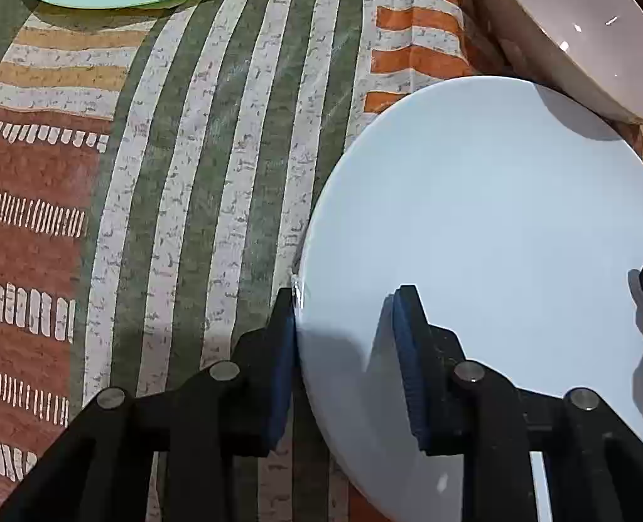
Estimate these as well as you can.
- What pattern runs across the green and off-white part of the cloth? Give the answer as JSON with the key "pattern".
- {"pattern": "stripes"}
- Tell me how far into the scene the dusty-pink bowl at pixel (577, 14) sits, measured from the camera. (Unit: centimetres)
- It's 17.5 centimetres away.
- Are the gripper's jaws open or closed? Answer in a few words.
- Open, with a gap between them
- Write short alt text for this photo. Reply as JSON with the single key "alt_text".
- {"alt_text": "A black two-jaw gripper at the edge of a pale round plate on a patterned cloth, with part of a bowl at the top right."}
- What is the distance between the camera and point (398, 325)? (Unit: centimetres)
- 10.7 centimetres.
